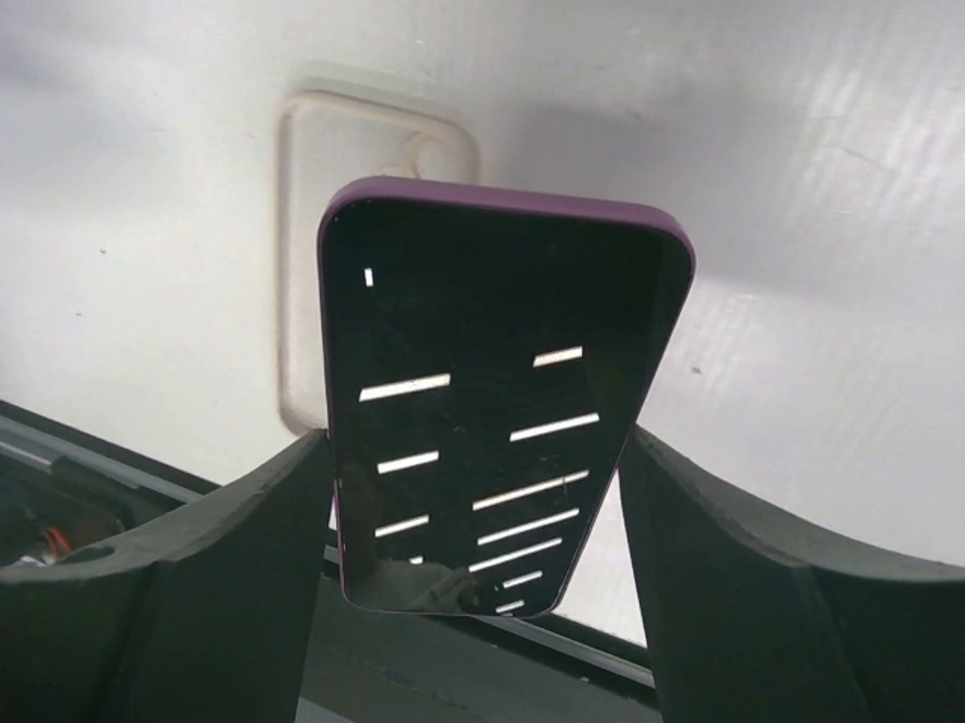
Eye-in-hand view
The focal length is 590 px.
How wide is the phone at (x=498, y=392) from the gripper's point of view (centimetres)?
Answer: 7.1 cm
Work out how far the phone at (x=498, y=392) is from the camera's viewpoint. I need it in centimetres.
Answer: 13.2 cm
